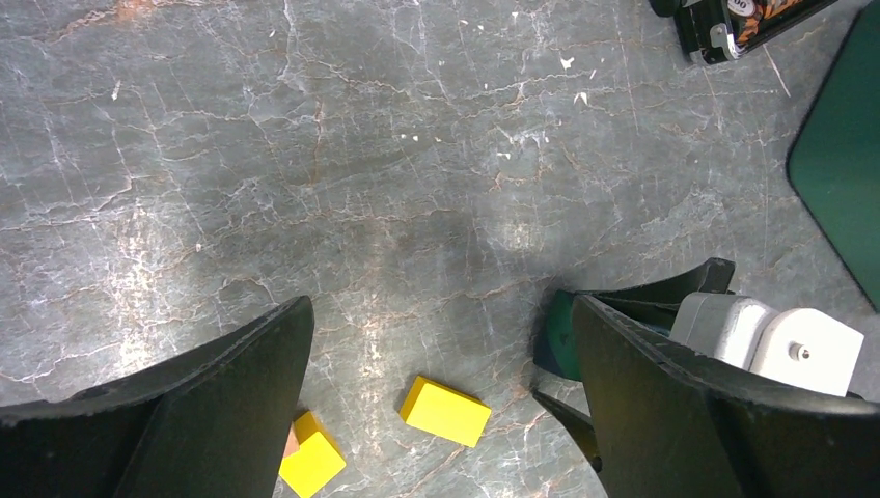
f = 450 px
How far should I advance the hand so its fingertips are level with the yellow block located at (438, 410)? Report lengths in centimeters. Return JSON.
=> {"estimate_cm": 1}
